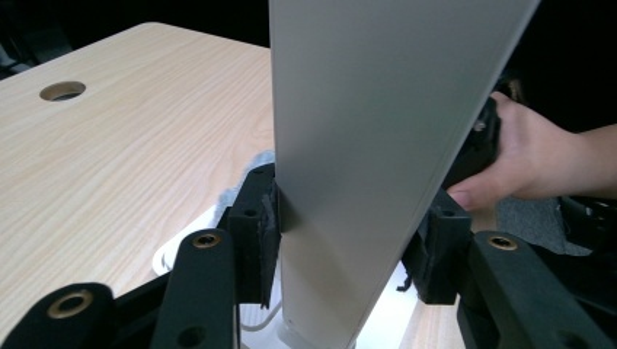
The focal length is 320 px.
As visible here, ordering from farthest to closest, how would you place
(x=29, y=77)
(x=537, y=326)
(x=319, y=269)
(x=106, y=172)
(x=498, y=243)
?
(x=29, y=77)
(x=106, y=172)
(x=319, y=269)
(x=498, y=243)
(x=537, y=326)

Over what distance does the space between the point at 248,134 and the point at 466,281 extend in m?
0.31

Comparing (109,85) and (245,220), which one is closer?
(245,220)

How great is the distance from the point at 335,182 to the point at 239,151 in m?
0.26

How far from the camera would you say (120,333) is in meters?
0.06

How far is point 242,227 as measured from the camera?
7.5cm

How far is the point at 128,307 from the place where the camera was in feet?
0.21

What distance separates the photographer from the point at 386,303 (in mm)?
224

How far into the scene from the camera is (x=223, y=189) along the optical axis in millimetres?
293

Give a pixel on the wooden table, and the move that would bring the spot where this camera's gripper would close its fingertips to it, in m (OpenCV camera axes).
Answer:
(133, 138), offset (-0.196, -0.044, 0.223)

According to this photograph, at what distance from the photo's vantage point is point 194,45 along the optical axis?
1.691 feet

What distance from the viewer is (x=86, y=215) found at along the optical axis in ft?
0.85

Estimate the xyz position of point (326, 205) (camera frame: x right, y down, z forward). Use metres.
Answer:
(0.006, 0.009, 0.088)

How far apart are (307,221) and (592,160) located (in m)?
0.26

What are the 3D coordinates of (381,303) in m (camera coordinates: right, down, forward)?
(0.054, 0.093, 0.224)

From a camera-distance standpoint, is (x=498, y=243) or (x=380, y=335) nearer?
(x=498, y=243)

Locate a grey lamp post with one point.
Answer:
[379, 146]

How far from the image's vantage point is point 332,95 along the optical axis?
0.07 metres

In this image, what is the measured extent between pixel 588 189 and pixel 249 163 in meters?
0.29
